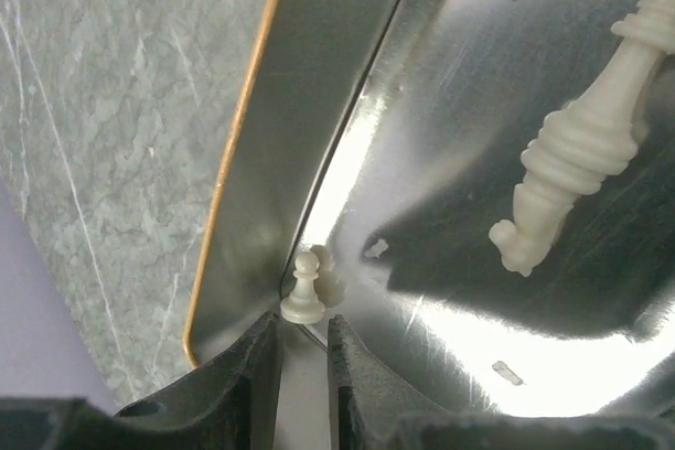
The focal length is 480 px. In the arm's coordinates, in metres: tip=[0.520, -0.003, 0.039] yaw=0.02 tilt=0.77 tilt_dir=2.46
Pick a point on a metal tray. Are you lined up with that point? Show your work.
Metal tray: at (405, 90)
Spot straight below the gripper: (349, 292)
Gap right in the picture: about 0.017 m
Gap up in the picture: about 0.068 m
Picture right, in the arm's axes = (cos(yaw), sin(yaw)) = (cos(0.02), sin(0.02)) = (1.000, 0.020)
Picture up, in the arm's axes = (-sin(yaw), cos(yaw)) = (-0.020, 1.000)
Move = gap right * picture right + gap up * picture up = 0.017 * (1.000, 0.020) + 0.068 * (-0.020, 1.000) = (0.016, 0.068) m
New position = tip + move = (0.520, -0.003) + (0.016, 0.068) = (0.536, 0.065) m
Distance to move = sqrt(0.016^2 + 0.068^2) = 0.070 m
Lined up (within 0.02 m)? 0.070 >= 0.02, so no
